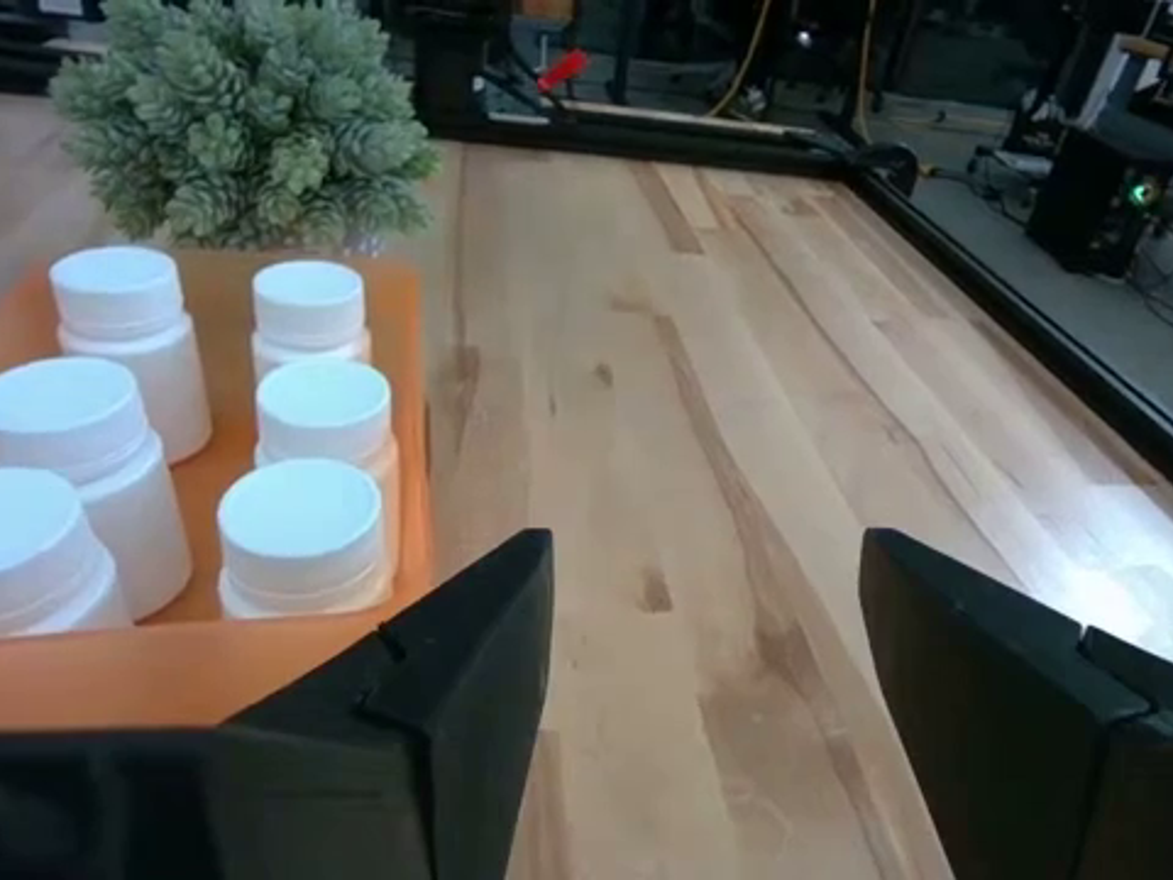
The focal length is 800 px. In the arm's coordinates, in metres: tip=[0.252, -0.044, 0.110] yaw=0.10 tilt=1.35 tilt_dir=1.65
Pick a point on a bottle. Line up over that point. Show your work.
Bottle: at (125, 326)
Where the gripper would land: below the picture
Gap right in the picture ≈ -0.179 m
Gap up in the picture ≈ 0.154 m
Picture right, in the arm's axes = (cos(yaw), sin(yaw)) = (cos(0.10), sin(0.10)) = (0.995, 0.100)
Picture up, in the arm's axes = (-sin(yaw), cos(yaw)) = (-0.100, 0.995)
Move = gap right · picture right + gap up · picture up = -0.179 · (0.995, 0.100) + 0.154 · (-0.100, 0.995) = (-0.194, 0.135) m
New position = tip + move = (0.252, -0.044) + (-0.194, 0.135) = (0.058, 0.091) m
Length of the move = √((-0.194)² + 0.135²) = 0.236 m
Lined up to begin with (within 0.02 m)? 0.236 ≥ 0.02, so no
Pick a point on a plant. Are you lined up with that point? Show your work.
Plant: at (250, 145)
Where the gripper would land: below the picture
Gap right in the picture ≈ -0.170 m
Gap up in the picture ≈ 0.243 m
Picture right, in the arm's axes = (cos(yaw), sin(yaw)) = (cos(0.10), sin(0.10)) = (0.995, 0.100)
Picture up, in the arm's axes = (-sin(yaw), cos(yaw)) = (-0.100, 0.995)
Move = gap right · picture right + gap up · picture up = -0.170 · (0.995, 0.100) + 0.243 · (-0.100, 0.995) = (-0.193, 0.225) m
New position = tip + move = (0.252, -0.044) + (-0.193, 0.225) = (0.059, 0.181) m
Length of the move = √((-0.193)² + 0.225²) = 0.296 m
Lined up (within 0.02 m)? 0.296 ≥ 0.02, so no
